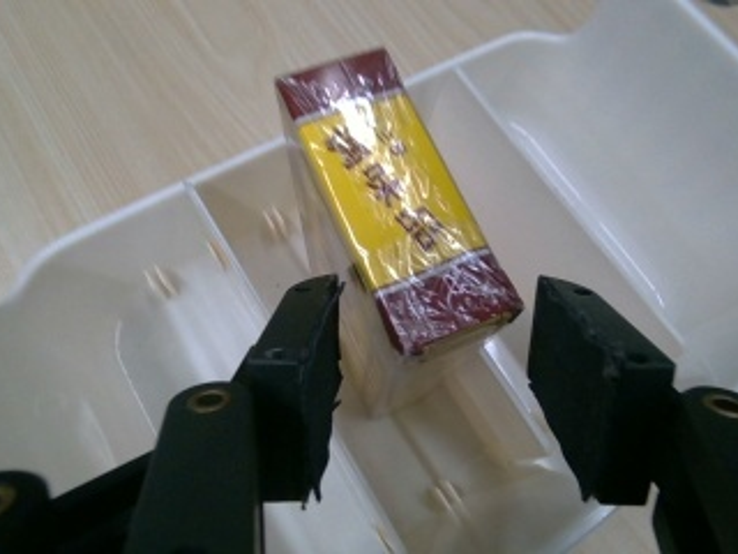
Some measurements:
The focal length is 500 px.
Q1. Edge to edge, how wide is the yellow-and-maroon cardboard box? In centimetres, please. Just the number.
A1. 2.3

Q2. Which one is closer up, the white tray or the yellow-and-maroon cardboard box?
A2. yellow-and-maroon cardboard box

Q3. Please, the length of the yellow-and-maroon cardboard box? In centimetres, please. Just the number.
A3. 5.7

